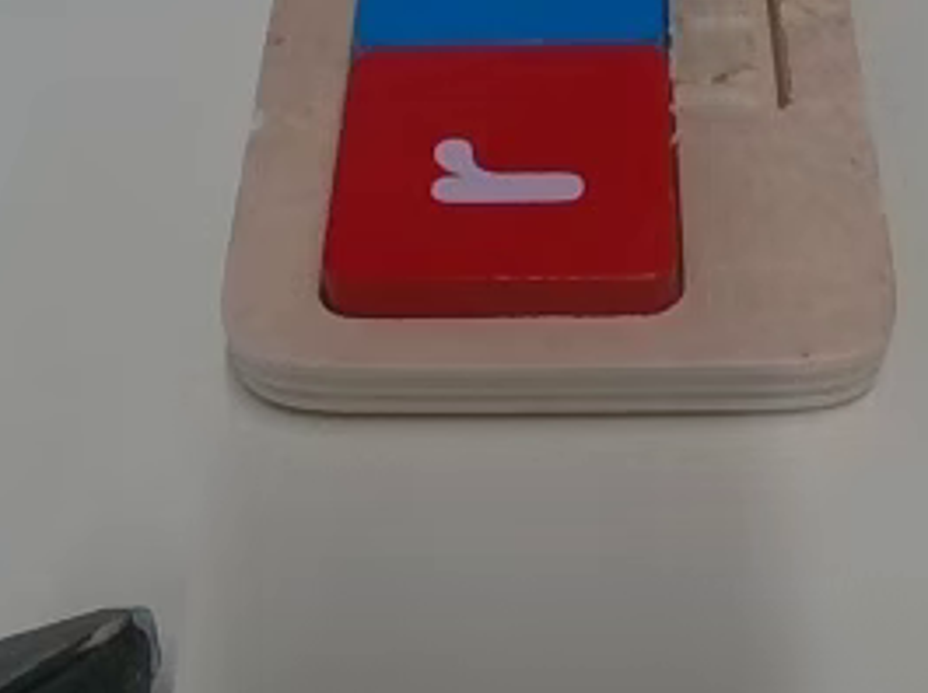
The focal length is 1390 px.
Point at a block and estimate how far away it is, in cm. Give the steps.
Pixel: (502, 173)
Edges: (334, 183), (674, 183)
Span in pixels = 674 - 334 = 340 px
Real span: about 3.1 cm
Distance = focal length * real span / span in pixels = 1390 * 3.1 / 340 = 12.7 cm
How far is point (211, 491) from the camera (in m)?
0.12
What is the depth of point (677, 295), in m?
0.12
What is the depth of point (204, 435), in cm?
12.4
